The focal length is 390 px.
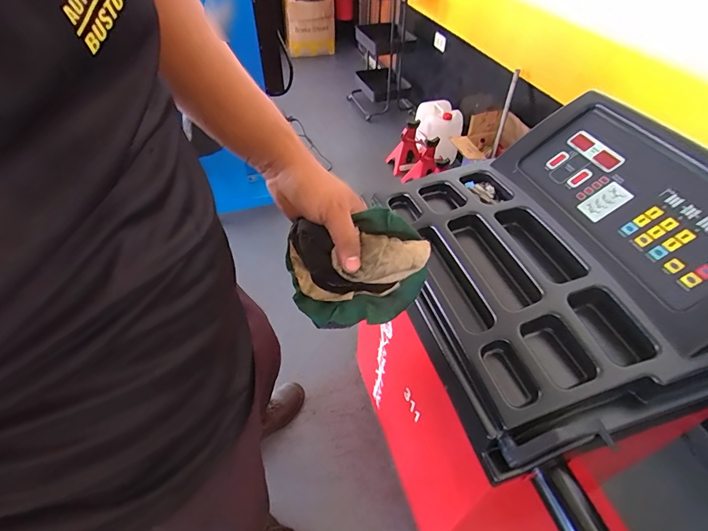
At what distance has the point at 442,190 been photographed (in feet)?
2.811

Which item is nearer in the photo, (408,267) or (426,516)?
(408,267)

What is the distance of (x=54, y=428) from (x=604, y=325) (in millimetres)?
691

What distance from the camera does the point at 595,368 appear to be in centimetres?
54.8

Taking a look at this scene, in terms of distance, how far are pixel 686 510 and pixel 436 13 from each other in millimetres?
2541

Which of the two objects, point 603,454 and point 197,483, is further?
point 603,454

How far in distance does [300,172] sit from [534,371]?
0.428 m

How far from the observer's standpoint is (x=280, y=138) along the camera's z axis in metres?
0.371

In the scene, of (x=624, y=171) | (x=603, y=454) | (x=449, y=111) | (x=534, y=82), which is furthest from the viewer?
(x=449, y=111)

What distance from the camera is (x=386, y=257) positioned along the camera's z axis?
38.0 cm

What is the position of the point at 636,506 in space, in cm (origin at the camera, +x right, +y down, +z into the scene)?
(93.8, 79.9, 130.6)

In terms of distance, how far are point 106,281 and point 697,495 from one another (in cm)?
169.1

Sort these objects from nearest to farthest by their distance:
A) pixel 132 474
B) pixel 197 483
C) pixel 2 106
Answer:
pixel 2 106 < pixel 132 474 < pixel 197 483

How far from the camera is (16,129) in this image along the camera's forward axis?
6.19 inches

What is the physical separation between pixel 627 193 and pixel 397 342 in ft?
2.341

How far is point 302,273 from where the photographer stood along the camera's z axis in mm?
425

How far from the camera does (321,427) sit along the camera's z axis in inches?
49.47

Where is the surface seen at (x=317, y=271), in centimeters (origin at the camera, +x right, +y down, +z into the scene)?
(-3.9, 0.7, 42.1)

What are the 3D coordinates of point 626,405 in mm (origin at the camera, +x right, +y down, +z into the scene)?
(394, 201, 569)

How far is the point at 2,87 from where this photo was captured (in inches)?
5.92

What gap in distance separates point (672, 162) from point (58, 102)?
0.831 meters

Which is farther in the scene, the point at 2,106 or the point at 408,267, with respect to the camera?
the point at 408,267

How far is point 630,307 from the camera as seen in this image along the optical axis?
0.600 metres
